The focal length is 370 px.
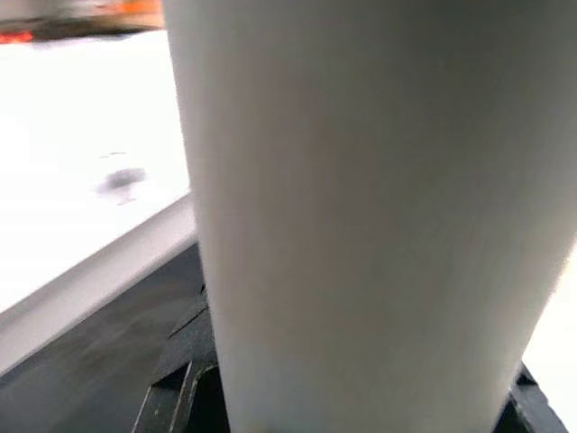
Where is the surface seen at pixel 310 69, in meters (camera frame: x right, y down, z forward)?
(0.002, -0.015, 0.038)

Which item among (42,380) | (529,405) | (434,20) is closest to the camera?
(434,20)

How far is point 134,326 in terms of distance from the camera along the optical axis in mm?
288

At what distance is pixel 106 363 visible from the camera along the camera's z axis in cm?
25.9

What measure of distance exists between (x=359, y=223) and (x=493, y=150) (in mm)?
17

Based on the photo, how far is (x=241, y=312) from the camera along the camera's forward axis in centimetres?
5.4

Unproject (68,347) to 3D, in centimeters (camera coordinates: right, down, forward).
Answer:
(-16.5, 10.3, 27.0)

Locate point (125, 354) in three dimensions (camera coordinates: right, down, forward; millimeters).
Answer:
(-120, 106, 265)

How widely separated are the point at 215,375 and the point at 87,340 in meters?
0.266

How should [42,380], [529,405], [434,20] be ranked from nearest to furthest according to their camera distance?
[434,20], [529,405], [42,380]

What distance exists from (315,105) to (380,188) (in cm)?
1.2

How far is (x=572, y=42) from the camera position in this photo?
0.116 feet

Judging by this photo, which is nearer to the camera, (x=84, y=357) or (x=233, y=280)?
(x=233, y=280)

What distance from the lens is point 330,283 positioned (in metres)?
0.047

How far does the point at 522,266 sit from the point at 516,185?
0.041ft

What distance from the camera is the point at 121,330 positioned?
284mm

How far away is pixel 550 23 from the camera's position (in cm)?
3.5

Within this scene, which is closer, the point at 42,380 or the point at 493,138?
the point at 493,138

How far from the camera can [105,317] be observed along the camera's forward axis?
0.296 meters

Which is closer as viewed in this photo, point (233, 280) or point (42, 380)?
point (233, 280)

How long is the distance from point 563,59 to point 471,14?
0.011 meters

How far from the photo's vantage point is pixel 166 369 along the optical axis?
0.065 m
